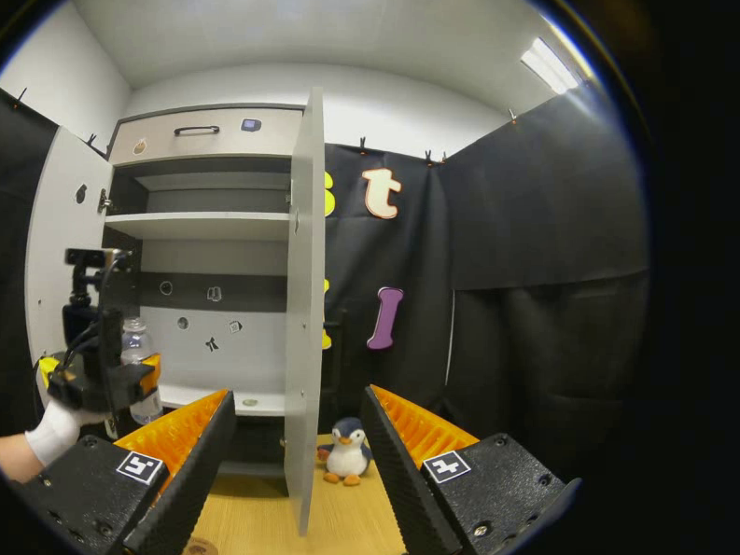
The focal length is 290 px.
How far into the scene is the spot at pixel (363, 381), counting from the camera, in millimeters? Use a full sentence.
Looking through the camera, the spot at pixel (363, 381) is about 1170 millimeters away.
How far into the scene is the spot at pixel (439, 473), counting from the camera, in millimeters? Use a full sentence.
Looking through the camera, the spot at pixel (439, 473) is about 65 millimeters away.
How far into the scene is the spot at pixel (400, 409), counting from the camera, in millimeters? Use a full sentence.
Looking through the camera, the spot at pixel (400, 409) is about 121 millimeters away.
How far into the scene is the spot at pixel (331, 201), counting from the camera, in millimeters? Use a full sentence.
Looking through the camera, the spot at pixel (331, 201) is about 1095 millimeters away.
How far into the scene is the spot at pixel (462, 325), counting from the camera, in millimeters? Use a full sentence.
Looking through the camera, the spot at pixel (462, 325) is about 1258 millimeters away.
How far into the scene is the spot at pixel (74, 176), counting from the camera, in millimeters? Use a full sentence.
Looking through the camera, the spot at pixel (74, 176) is about 272 millimeters away.
